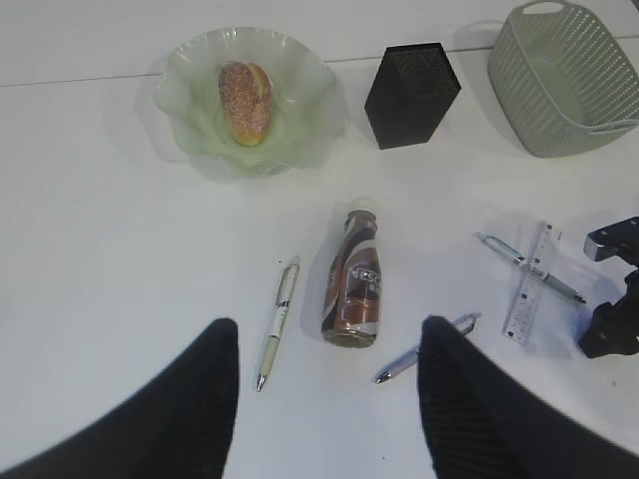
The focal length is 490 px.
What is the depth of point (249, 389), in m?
0.488
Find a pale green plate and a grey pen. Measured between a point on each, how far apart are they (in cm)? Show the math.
Pale green plate: at (310, 107), depth ≈ 62.7 cm
Grey pen: at (290, 276), depth ≈ 53.8 cm
Offset in the image plane ≈ 20.8 cm
Depth offset = 62.7 - 53.8 = 8.9 cm
Total distance = √(offset in the image plane² + depth offset²) = √(20.8² + 8.9²) = 22.6 cm
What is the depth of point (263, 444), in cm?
46.9
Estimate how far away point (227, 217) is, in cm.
56.5
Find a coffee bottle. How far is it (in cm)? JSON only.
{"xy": [351, 303], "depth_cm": 48.5}
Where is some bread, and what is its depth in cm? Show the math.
Pixel: (245, 85)
Opposite edges: (245, 63), (245, 145)
Span in the image = 145 - 63 = 82 px
Real span ≈ 9.6 cm
Distance from the camera = focal length · real span / span in the image = 490 · 9.6 / 82 = 57.4 cm
